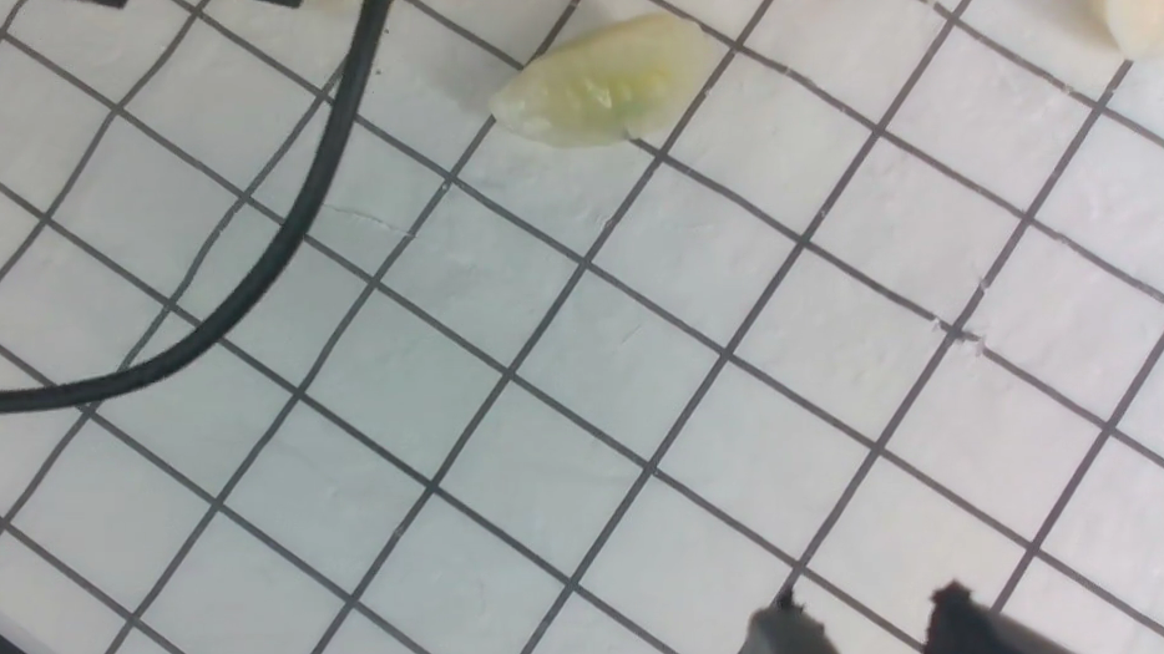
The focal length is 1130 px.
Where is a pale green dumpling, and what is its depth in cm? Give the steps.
Location: (606, 89)
Edge pixels: (500, 123), (711, 53)
Span in pixels = sqrt((711 - 500)^2 + (123 - 53)^2) = 222 px
Real span ≈ 6.9 cm
Distance from the camera = focal length * real span / span in pixels = 1130 * 6.9 / 222 = 35.1 cm
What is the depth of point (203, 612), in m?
0.325
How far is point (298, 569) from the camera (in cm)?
32.5
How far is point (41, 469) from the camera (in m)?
0.337
